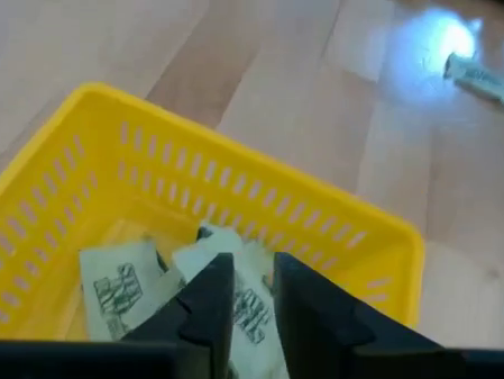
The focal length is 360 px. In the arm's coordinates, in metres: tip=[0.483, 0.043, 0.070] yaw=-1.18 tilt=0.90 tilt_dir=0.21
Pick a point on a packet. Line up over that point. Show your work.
Packet: pixel (252, 321)
Spot straight below the gripper: (199, 322)
Error right in the image ~ 0.015 m
Error up in the image ~ -0.005 m
Image right, in the arm's axes = (cos(yaw), sin(yaw)) = (cos(-1.18), sin(-1.18)) = (0.381, -0.925)
Image up, in the arm's axes = (-sin(yaw), cos(yaw)) = (0.925, 0.381)
Move = error right * image right + error up * image up = 0.015 * (0.381, -0.925) + (-0.005) * (0.925, 0.381) = (0.001, -0.016) m
Goal = tip + move = (0.483, 0.043) + (0.001, -0.016) = (0.484, 0.027) m
Length of the move = sqrt(0.001**2 + (-0.016)**2) = 0.016 m
Lined up already (within 0.02 m)? 0.016 < 0.02, so yes
